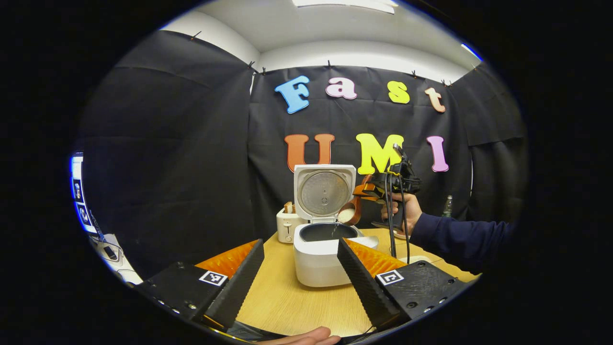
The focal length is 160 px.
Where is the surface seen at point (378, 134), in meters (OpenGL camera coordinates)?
(0.467, 0.304, -0.874)

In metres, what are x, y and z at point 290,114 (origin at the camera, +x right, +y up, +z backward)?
(-0.104, 0.471, -0.948)

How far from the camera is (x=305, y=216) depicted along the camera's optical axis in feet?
1.833

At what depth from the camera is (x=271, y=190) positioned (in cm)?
92.3

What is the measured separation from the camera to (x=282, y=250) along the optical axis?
22.28 inches

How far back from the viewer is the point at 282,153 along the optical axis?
934mm

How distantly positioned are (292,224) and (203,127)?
27.62 inches

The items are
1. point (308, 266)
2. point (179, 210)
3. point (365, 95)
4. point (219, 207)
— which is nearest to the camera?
point (308, 266)

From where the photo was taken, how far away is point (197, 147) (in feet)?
1.994

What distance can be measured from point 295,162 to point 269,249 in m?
0.582

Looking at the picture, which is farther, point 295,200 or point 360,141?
point 360,141

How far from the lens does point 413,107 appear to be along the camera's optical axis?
0.793 m

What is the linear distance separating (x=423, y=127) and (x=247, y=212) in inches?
52.65

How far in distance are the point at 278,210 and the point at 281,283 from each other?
611 millimetres

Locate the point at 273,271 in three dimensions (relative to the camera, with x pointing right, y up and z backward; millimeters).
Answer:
(-108, -363, -409)

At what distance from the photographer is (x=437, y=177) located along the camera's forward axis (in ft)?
2.458

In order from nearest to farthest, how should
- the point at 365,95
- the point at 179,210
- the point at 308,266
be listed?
the point at 308,266 < the point at 179,210 < the point at 365,95

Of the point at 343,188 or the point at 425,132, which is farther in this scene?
the point at 425,132

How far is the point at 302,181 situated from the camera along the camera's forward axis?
0.531 m

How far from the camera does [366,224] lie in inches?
33.78

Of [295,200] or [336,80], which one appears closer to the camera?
[295,200]

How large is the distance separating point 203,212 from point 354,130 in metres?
1.025

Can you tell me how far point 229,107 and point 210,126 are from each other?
0.204 m
